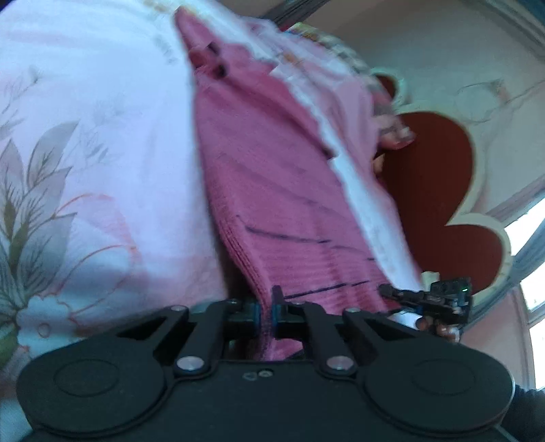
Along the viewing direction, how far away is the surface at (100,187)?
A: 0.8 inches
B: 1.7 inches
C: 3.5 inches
C: 3.5 inches
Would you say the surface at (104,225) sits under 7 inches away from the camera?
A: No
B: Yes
B: Yes
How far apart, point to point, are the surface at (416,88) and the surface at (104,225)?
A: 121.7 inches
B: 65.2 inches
B: 65.2 inches
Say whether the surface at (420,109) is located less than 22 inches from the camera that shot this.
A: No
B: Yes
A: No
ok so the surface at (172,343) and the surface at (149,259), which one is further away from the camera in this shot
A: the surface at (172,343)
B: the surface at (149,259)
B: the surface at (149,259)
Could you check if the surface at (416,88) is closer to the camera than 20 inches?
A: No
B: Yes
A: No
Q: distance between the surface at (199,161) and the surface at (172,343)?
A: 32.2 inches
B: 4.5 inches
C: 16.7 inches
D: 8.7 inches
B: 4.5 inches
